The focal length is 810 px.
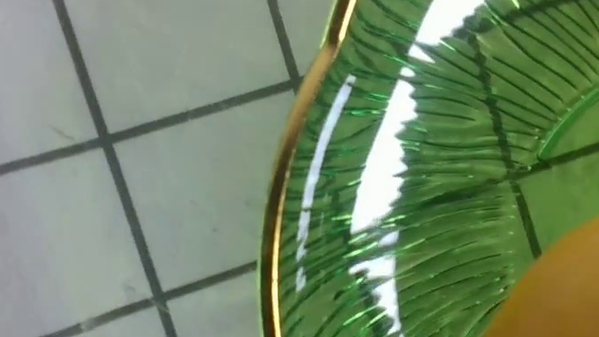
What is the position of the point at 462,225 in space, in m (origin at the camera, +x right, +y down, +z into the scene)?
(0.043, 0.015, 0.213)

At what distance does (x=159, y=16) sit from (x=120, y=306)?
0.237 feet

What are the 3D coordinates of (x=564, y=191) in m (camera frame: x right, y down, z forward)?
(0.072, 0.006, 0.221)

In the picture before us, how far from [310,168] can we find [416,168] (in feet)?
0.104

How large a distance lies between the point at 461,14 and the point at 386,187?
0.048 m

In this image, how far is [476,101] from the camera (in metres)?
0.216

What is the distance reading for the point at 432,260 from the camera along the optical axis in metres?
0.209

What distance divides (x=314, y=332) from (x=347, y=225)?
0.028 meters

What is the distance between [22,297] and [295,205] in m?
0.069

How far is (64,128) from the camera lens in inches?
7.72

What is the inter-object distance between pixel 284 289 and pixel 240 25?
0.068 m

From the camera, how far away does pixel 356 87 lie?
20.0 centimetres

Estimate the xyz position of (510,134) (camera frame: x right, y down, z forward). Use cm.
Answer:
(5.6, -0.9, 21.8)

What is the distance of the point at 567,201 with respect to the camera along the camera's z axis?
221 mm

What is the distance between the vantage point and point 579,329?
10.0 centimetres

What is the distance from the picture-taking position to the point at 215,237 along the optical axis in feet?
0.663

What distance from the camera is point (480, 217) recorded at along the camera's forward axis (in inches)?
8.44

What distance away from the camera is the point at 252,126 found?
206 mm
